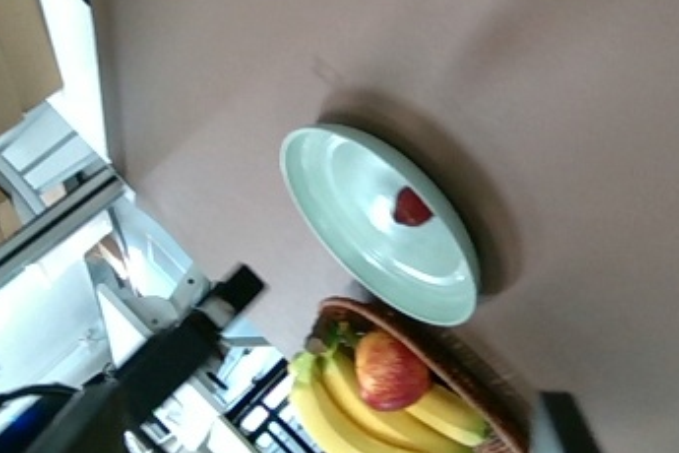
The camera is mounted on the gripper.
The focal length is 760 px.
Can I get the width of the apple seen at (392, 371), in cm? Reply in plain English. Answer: The apple seen at (392, 371) is roughly 7.0 cm across.
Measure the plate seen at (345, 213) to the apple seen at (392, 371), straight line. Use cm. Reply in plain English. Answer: As the crow flies, the plate seen at (345, 213) to the apple seen at (392, 371) is 15.4 cm.
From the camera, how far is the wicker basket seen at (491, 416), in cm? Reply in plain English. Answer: The depth at the wicker basket seen at (491, 416) is 65.5 cm.
